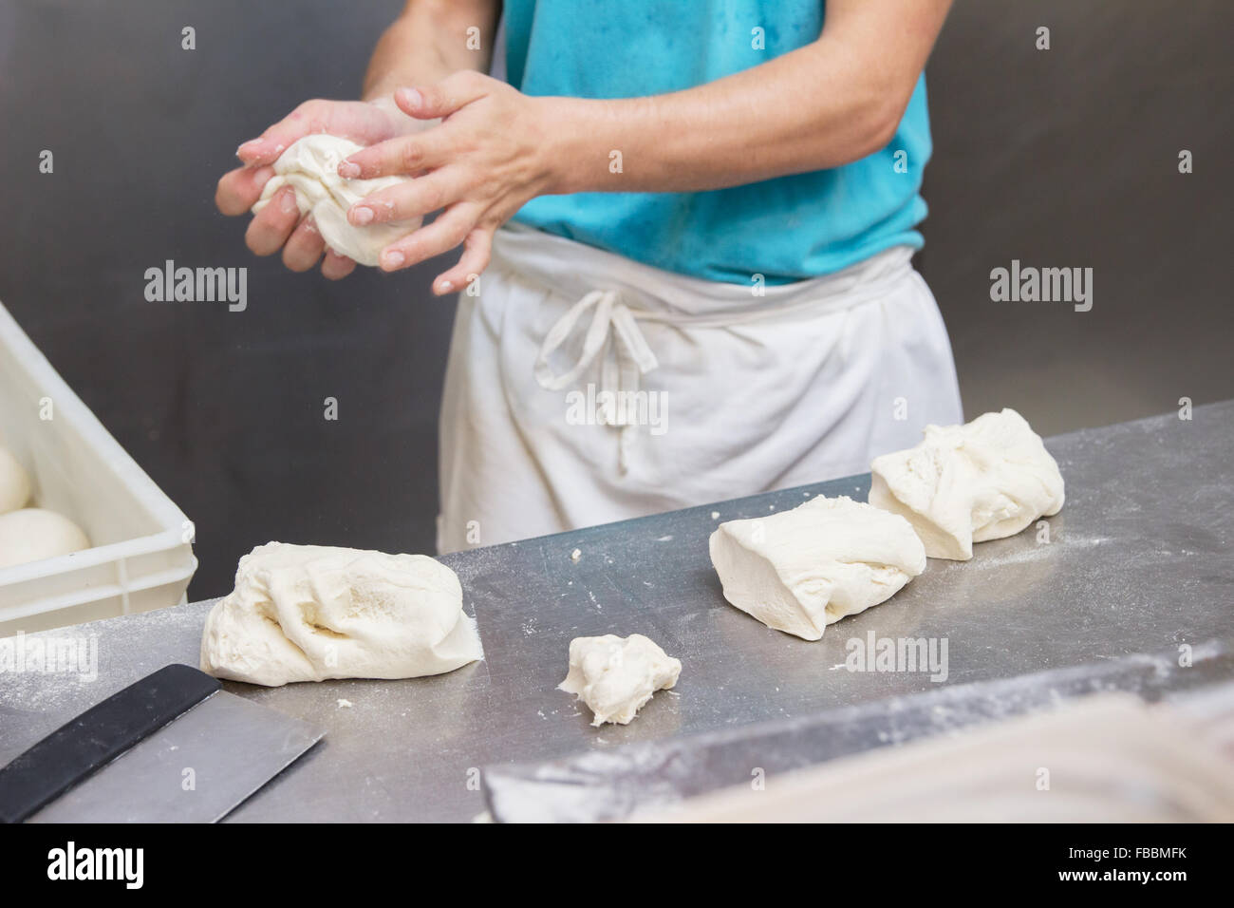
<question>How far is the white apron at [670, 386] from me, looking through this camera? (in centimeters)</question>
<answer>134.1</answer>
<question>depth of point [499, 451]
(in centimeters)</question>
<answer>137.9</answer>
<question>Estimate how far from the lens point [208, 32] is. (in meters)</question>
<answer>1.781</answer>
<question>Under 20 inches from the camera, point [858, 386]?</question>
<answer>No.</answer>
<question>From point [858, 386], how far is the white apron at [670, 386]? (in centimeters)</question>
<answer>14.0</answer>
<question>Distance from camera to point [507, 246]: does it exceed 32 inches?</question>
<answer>Yes.</answer>
